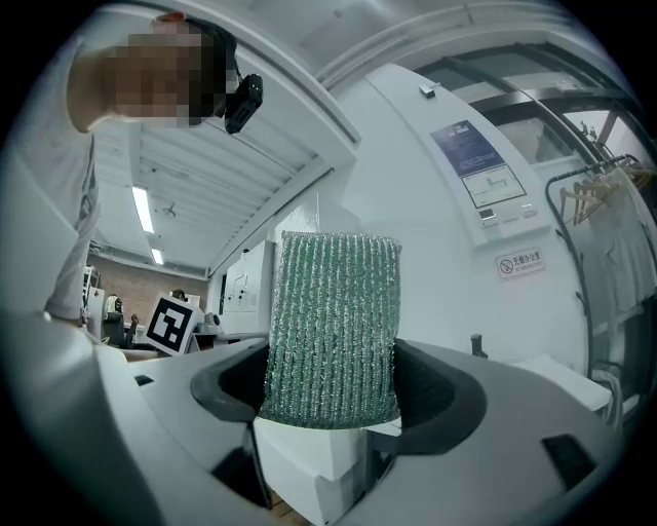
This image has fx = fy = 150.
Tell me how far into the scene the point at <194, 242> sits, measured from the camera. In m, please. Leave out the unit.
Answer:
2.64
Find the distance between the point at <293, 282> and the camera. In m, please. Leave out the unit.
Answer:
0.11
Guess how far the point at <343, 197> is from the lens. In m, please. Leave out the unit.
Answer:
1.21
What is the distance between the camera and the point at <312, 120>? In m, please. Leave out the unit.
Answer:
0.90
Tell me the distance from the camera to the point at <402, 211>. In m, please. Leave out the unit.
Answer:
0.86
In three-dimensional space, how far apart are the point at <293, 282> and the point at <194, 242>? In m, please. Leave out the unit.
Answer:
3.82
